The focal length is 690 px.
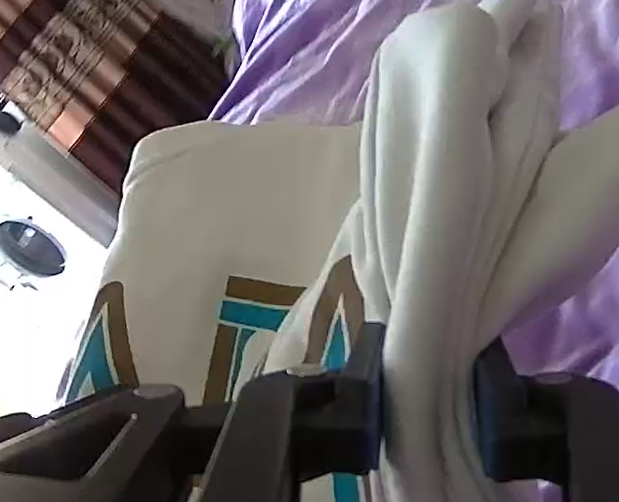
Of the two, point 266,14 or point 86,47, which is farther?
point 86,47

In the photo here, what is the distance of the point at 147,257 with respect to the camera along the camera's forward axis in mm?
274

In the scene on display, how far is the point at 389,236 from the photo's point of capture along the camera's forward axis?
0.132 meters

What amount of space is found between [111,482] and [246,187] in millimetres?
197

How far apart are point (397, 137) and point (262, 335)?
0.407 ft

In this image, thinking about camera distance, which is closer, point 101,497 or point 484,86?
point 101,497

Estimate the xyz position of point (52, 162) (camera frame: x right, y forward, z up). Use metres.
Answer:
(-0.848, 2.185, 0.267)

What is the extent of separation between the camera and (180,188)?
0.911 ft

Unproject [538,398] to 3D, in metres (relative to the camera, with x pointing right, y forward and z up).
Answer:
(0.032, 0.094, -0.021)

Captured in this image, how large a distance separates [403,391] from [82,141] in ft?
5.731

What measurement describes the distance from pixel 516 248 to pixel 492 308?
1.2 cm

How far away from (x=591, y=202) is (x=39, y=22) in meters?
1.803

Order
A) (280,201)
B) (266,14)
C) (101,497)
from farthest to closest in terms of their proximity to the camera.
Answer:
(266,14) → (280,201) → (101,497)

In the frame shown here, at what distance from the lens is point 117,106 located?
176.5 cm

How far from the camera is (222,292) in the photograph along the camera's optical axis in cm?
25.3

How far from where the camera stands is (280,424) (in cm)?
8.6

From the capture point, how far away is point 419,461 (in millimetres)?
114

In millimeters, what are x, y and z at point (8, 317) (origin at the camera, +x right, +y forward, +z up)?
(-1192, 2588, -281)

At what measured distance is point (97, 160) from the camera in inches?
69.09

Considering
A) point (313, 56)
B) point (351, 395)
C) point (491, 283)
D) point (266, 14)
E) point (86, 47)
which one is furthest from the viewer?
point (86, 47)

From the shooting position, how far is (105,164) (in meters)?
1.765

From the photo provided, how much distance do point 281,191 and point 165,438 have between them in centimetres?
17.5

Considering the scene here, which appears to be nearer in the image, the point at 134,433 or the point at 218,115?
the point at 134,433
